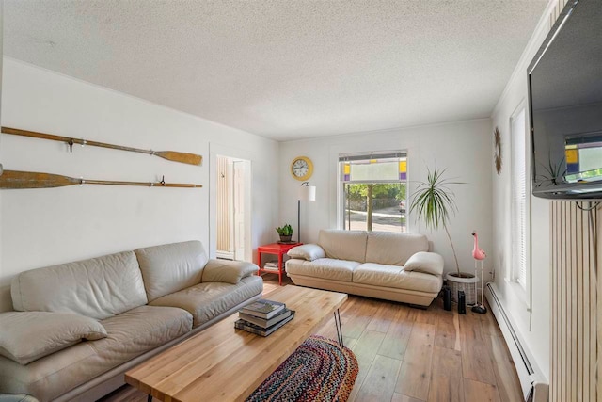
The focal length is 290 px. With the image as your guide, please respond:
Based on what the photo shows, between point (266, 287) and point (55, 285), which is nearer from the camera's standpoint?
point (55, 285)

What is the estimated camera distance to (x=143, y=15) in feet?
5.41

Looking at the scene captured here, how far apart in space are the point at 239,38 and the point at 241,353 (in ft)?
6.31

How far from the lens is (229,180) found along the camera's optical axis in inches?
226

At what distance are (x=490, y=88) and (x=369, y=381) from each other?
2779mm

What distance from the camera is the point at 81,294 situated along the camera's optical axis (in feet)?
7.29

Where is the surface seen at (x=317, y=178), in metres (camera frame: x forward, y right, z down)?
(4.90, 0.28, -0.38)

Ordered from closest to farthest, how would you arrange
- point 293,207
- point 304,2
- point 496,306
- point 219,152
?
point 304,2 → point 496,306 → point 219,152 → point 293,207

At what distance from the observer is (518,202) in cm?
262

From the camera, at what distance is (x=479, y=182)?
381 cm

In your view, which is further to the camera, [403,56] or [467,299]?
[467,299]

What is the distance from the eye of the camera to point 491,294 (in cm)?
332

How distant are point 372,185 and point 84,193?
3606 millimetres

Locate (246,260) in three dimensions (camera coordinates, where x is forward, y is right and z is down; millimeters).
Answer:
(4750, -883, 967)

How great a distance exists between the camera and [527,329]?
2123 millimetres

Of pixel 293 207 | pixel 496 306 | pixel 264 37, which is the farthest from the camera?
pixel 293 207

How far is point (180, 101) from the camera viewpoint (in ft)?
10.0

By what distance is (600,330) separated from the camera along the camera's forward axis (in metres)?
1.07

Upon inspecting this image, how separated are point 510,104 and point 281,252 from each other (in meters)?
3.22

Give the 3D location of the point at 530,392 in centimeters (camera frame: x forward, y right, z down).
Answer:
(171, 135, 113)

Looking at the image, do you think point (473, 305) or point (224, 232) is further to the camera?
point (224, 232)

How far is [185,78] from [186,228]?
5.80ft

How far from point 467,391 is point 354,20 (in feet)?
8.09
